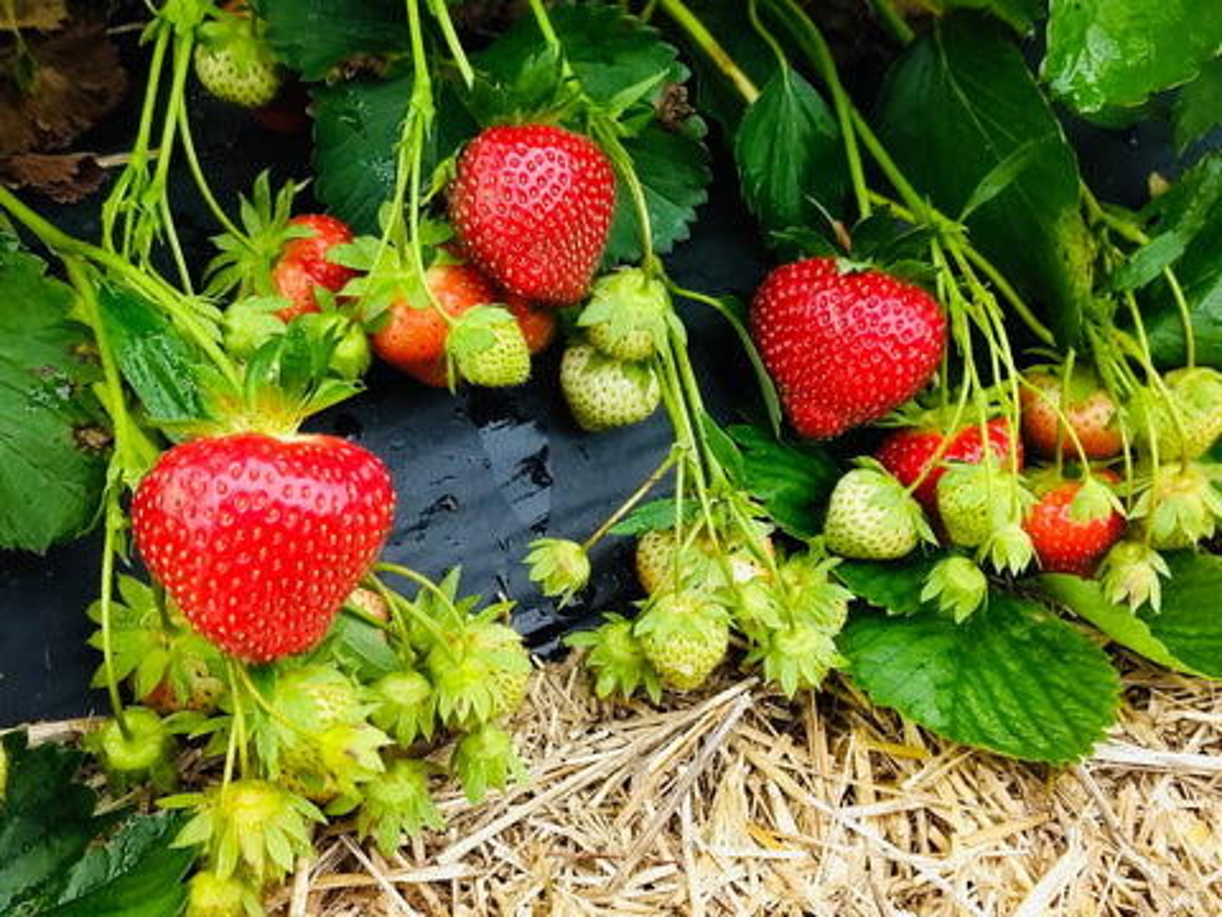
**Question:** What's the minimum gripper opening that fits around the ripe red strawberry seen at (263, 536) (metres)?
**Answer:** 0.041 m

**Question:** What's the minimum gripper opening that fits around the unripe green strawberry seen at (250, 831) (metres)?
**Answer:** 0.023 m

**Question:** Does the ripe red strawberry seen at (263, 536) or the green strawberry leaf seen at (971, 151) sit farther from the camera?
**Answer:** the green strawberry leaf

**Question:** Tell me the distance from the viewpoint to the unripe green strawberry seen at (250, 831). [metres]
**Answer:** 0.334 m

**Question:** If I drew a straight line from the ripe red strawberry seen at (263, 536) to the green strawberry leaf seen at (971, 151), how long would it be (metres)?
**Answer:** 0.206 m

